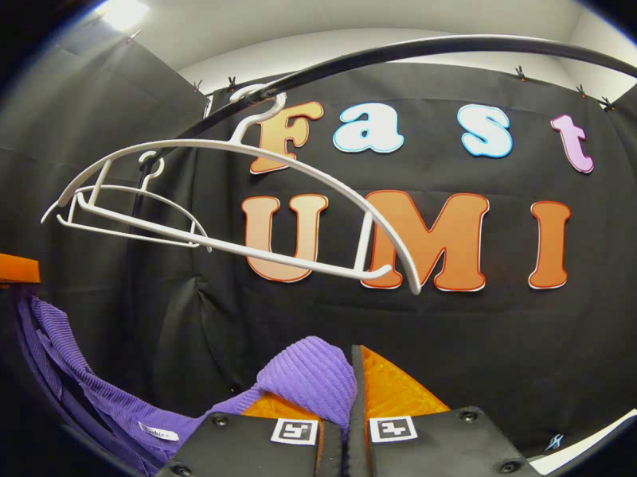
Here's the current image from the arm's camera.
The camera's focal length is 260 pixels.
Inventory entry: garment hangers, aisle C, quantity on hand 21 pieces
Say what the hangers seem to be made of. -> White plastic
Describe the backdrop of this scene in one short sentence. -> A black cloth backdrop with colorful cut-out letters hangs behind the scene.
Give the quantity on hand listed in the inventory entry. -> 21 pieces
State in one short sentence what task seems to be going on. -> A gripper is handling a purple garment near a rail, apparently to hang it up or after taking it down.
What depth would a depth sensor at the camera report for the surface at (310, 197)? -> 0.839 m
